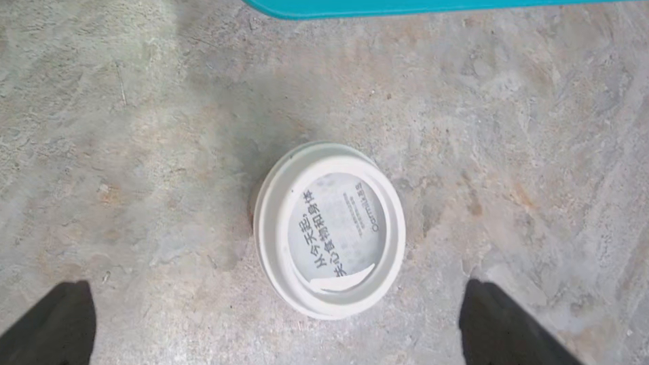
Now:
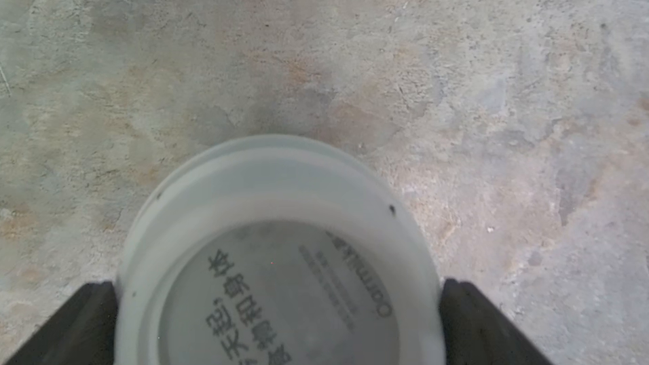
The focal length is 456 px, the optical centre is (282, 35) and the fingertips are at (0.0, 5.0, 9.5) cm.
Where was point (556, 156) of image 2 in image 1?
[423, 197]
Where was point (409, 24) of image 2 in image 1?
[358, 111]
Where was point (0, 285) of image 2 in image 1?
[87, 239]
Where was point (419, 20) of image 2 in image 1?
[363, 110]
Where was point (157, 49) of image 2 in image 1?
[222, 98]
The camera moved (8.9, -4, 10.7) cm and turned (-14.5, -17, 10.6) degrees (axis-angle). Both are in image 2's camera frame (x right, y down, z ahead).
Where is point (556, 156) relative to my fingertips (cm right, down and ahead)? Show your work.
In image 1: (423, 197)
Lens distortion: small, but non-square pixels can throw off triangulation
Estimated depth ~ 15.8 cm
Right of the camera ~ 9.5 cm
Down from the camera ~ 3.9 cm
From the fingertips = (right, down, depth) - fingertips = (9.5, 3.9, 15.8) - (0.0, 5.0, 9.5) = (9.5, -1.1, 6.3) cm
Between the fingers? no
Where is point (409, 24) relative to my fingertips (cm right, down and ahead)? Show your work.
In image 1: (358, 111)
Lens distortion: small
Without the rotation = (358, 111) rotated by (14.5, 17, -10.6) degrees = (511, -34)
Parallax in x = 511 - 409 = 102 px
Pixels from centre = 511 - 282 = 229 px
Depth = (focal length * move right - pixels from centre * move ahead) / parallax = (456 * 8.9 - 229 * 10.7) / 102 = (4058.4 - 2450.3) / 102 = 1608.1 / 102 = 15.8 cm
Right of the camera = (x - centre x) * depth / focal length = (409 - 282) * 15.8 / 456 = 4.4 cm
Down from the camera = (y - centre y) * depth / focal length = (24 - 35) * 15.8 / 456 = -0.4 cm
From the fingertips = (right, down, depth) - fingertips = (4.4, -0.4, 15.8) - (0.0, 5.0, 9.5) = (4.4, -5.4, 6.3) cm
Between the fingers? no
